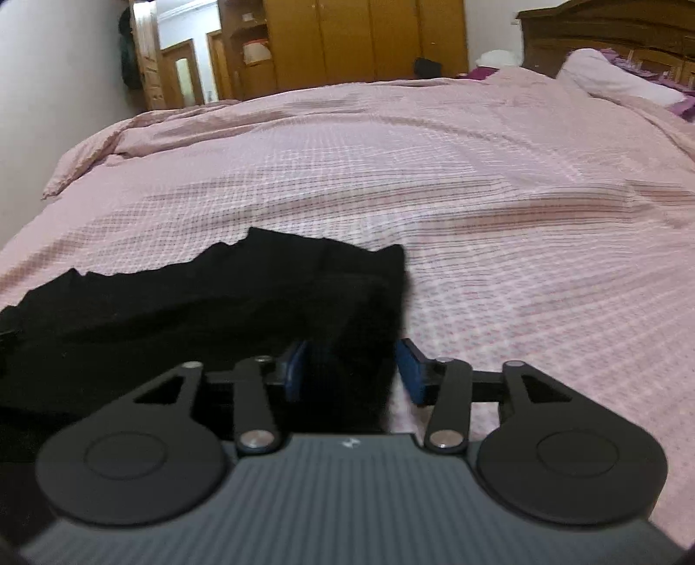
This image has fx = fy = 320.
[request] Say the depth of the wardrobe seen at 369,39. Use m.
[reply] 2.150 metres
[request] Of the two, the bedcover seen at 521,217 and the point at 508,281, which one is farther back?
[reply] the bedcover seen at 521,217
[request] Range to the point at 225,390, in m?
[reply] 0.083 metres
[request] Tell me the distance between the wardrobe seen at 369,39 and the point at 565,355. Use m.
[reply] 2.794 metres
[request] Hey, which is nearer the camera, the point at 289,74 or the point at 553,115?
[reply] the point at 553,115
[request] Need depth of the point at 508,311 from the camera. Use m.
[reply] 0.188 metres
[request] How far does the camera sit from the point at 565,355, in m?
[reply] 0.154 metres
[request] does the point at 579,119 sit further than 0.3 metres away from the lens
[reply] yes
